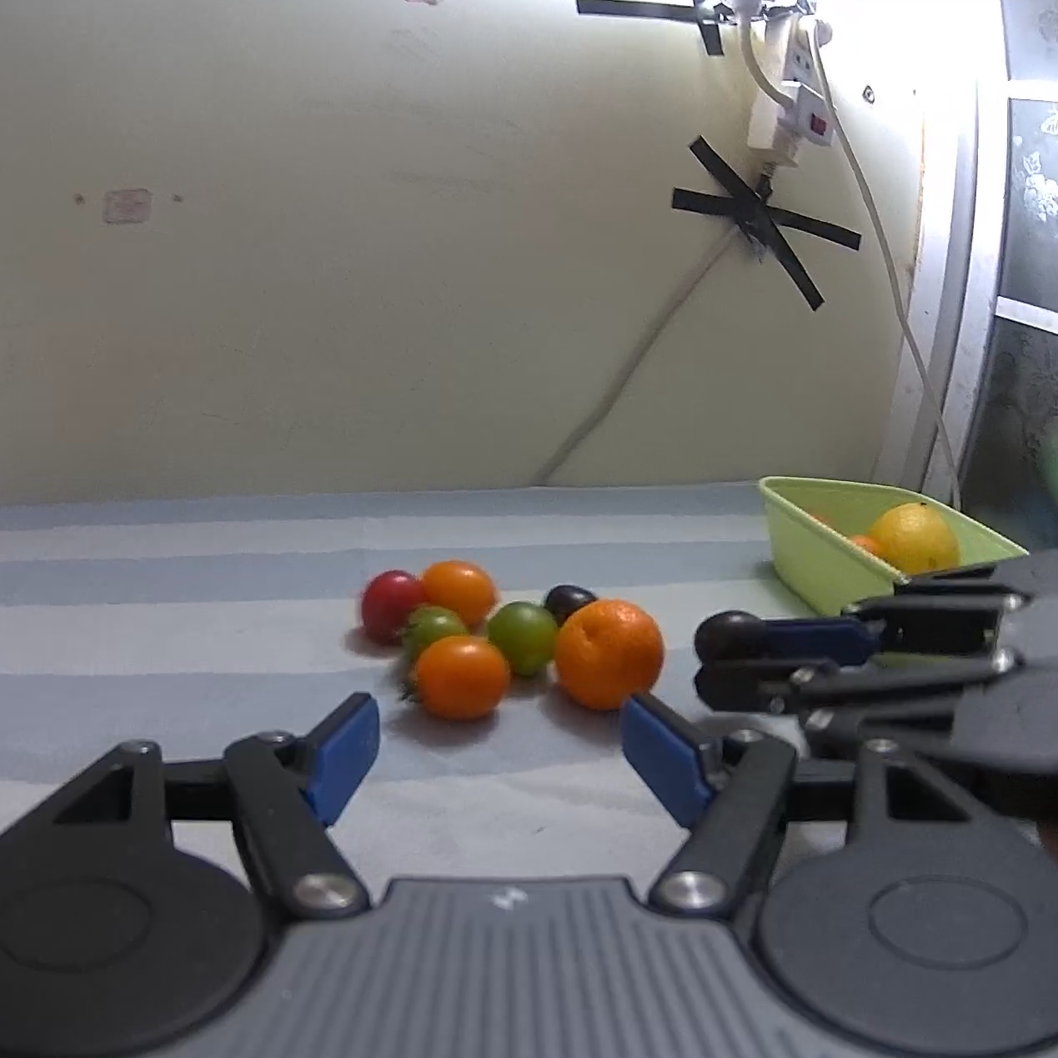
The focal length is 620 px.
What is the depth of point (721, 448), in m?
0.560
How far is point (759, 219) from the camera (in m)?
0.460
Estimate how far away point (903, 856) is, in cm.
5.6
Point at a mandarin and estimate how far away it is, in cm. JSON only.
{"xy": [609, 652], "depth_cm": 22.2}
